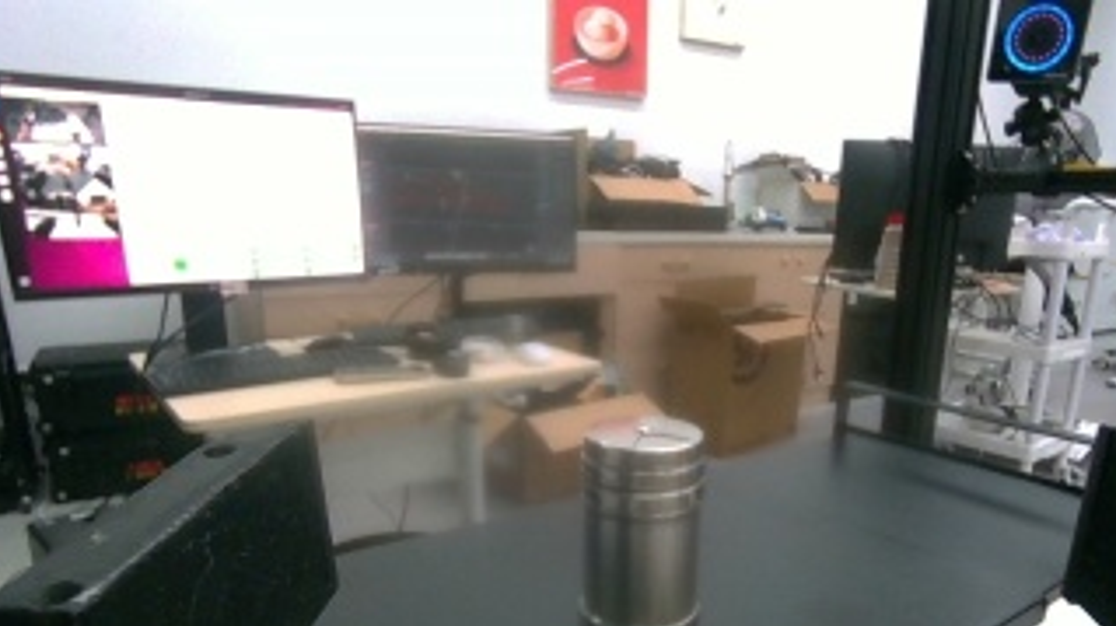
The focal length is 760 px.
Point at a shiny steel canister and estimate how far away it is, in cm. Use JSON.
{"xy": [641, 452], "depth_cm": 23.6}
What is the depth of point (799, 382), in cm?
309.9
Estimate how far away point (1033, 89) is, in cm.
117.9
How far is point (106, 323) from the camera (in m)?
2.598
